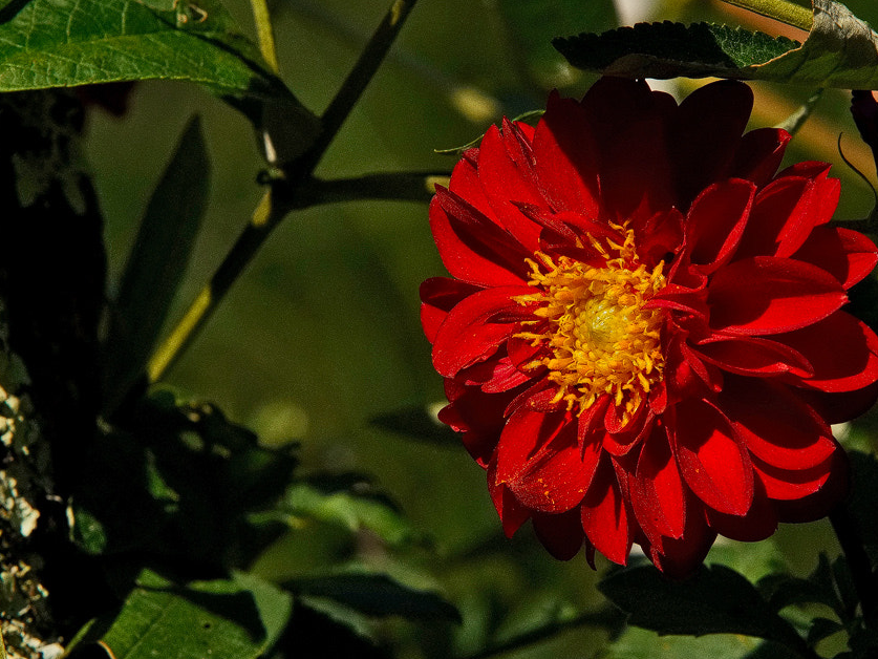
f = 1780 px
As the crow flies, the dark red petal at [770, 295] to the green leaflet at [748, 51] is 4.5 centimetres.
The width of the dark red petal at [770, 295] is 1.4 centimetres.
